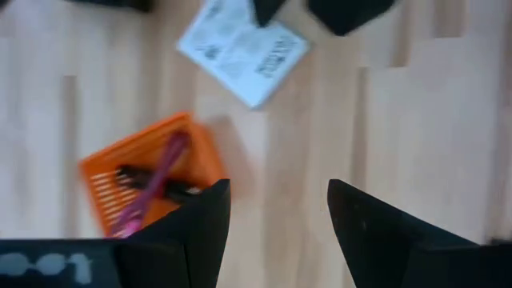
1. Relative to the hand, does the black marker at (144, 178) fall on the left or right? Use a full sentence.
To reach the black marker at (144, 178), the hand has to go left.
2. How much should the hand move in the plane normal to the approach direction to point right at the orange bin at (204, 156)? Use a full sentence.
The alignment correction needed for the orange bin at (204, 156) in the end effector's frame is 63 mm left and 39 mm down.
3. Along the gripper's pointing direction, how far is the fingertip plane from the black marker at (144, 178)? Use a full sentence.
For the fingertips to be even with the black marker at (144, 178), the arm must advance 176 mm.
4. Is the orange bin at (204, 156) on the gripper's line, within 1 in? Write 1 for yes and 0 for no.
0
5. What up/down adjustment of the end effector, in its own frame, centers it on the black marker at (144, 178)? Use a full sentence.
In the tool frame, the vertical correction needed to align with the black marker at (144, 178) is 83 mm down.
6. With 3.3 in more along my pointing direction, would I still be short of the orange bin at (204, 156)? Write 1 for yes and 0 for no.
1
